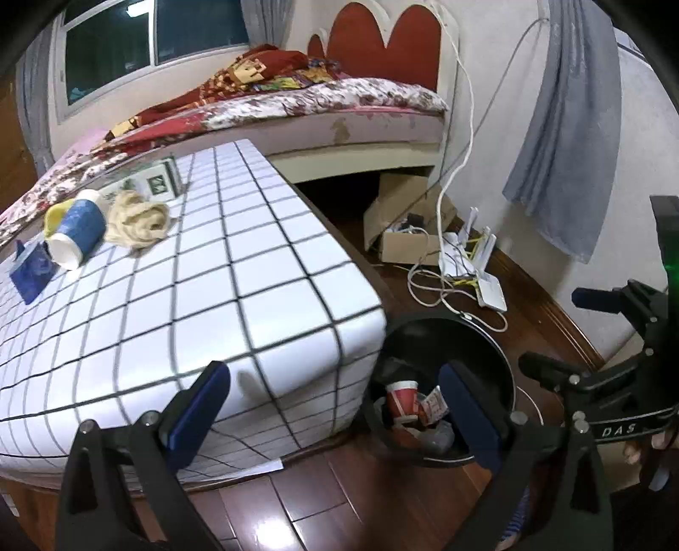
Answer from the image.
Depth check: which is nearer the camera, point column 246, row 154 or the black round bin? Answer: The black round bin
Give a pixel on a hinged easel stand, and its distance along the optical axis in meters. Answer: Hinged easel stand not found
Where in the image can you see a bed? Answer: column 322, row 106
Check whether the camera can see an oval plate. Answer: No
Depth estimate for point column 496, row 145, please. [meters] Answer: Roughly 0.64 m
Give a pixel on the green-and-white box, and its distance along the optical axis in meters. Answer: column 158, row 185, 0.26 m
